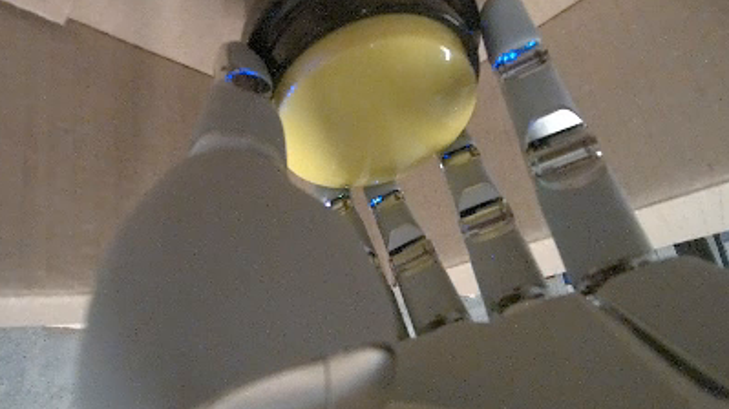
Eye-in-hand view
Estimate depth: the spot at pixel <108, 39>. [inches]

I'd say 6.1 inches.

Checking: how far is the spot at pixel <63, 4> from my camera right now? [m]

0.136 meters from the camera.

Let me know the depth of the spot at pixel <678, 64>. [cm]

It's roughly 17.9 centimeters from the lens.

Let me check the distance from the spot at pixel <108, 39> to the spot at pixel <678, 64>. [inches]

9.1 inches or so.

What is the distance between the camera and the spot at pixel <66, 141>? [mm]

It's about 131 millimeters away.

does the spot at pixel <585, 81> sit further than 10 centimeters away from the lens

Yes.

